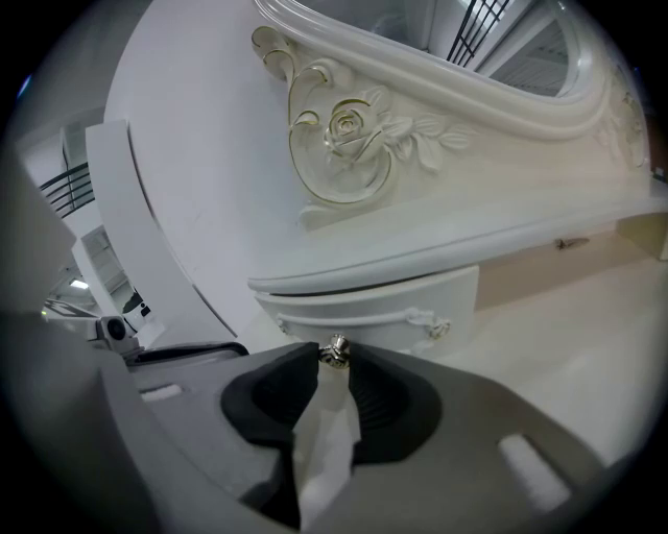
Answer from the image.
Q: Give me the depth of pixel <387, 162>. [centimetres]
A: 14.7
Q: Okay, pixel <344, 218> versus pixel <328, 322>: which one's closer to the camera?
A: pixel <328, 322>
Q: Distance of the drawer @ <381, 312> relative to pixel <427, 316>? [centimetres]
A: 3.0
